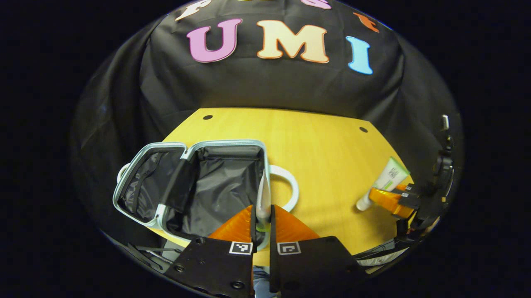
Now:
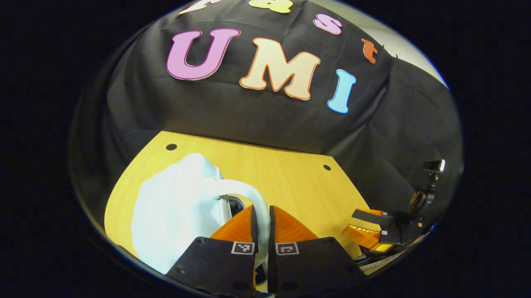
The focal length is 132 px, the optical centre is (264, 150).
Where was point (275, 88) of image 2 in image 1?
[292, 55]
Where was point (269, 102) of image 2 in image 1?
[290, 68]
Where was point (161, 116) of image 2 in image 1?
[196, 96]
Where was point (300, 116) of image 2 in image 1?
[325, 78]
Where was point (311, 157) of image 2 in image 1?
[346, 120]
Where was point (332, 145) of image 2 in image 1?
[368, 109]
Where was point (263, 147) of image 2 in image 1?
[296, 112]
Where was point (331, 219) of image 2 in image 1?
[366, 183]
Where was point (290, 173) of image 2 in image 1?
[322, 134]
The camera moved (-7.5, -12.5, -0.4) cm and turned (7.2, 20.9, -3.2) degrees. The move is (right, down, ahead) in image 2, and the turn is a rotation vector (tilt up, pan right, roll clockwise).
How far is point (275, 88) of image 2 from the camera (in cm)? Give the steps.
Same point in image 1: (292, 55)
Lens distortion: too large to triangulate
Depth by eye ≈ 54.4 cm
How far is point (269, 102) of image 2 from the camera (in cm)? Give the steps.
Same point in image 1: (290, 68)
Lens distortion: too large to triangulate
Depth by eye ≈ 58.9 cm
